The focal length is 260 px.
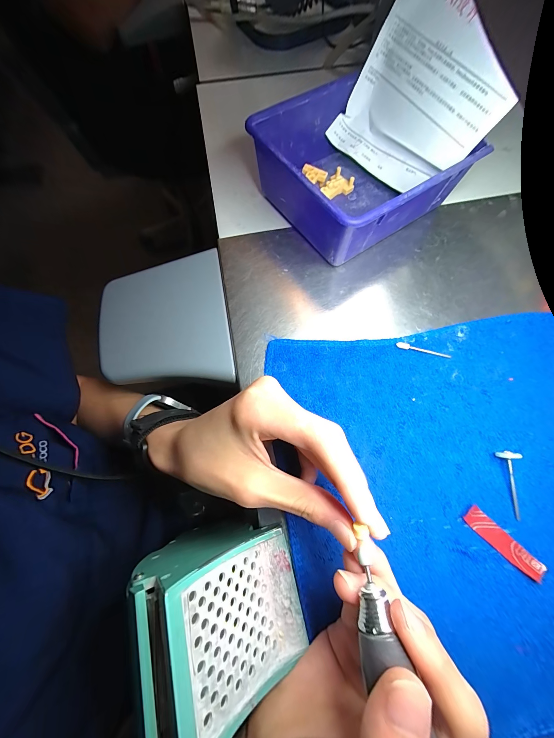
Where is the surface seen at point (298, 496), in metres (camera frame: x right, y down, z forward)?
(0.012, 0.072, 0.149)

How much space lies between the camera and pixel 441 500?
0.643 ft

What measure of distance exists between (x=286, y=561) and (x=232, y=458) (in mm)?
89

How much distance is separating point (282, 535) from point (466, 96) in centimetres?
38.6

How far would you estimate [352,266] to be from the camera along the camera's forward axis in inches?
10.52

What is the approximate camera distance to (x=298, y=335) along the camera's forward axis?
0.244 meters

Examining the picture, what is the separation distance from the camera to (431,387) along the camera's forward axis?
224 millimetres

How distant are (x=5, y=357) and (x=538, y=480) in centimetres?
45.8

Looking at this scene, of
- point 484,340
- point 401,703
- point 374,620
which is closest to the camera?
point 401,703

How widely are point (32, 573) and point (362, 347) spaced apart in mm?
285

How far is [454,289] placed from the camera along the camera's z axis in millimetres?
256

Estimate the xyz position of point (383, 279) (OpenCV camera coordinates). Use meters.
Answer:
(0.106, -0.089, 0.261)

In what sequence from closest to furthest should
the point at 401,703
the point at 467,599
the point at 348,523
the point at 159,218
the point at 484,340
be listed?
the point at 401,703 → the point at 348,523 → the point at 467,599 → the point at 484,340 → the point at 159,218

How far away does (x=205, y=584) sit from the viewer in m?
0.149

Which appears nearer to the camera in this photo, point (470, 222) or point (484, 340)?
point (484, 340)

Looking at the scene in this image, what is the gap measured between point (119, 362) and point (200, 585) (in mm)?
219

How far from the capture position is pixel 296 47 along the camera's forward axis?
39.4cm

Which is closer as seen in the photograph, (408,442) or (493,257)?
(408,442)

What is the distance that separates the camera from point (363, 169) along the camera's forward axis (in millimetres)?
305

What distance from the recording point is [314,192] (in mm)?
209

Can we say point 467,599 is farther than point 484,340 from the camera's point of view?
No

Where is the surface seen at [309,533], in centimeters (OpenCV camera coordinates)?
(2.4, 12.1, 19.3)

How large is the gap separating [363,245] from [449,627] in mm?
303
